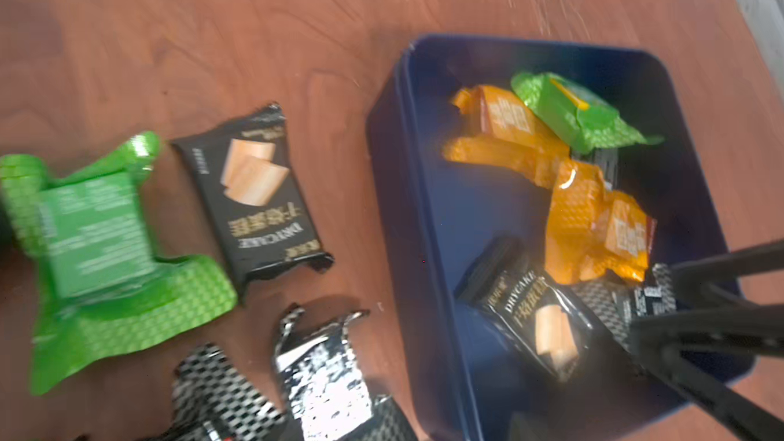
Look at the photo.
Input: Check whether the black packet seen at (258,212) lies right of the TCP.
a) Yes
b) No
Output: b
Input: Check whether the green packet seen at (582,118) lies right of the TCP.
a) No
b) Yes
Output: b
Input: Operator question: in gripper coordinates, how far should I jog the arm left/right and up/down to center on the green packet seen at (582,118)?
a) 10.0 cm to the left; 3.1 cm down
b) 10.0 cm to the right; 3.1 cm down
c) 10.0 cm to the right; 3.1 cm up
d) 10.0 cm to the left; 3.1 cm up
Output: c
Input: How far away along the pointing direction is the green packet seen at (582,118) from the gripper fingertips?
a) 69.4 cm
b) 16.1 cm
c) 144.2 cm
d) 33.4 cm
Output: b
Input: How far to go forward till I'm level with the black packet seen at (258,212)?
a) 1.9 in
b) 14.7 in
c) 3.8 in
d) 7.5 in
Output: c
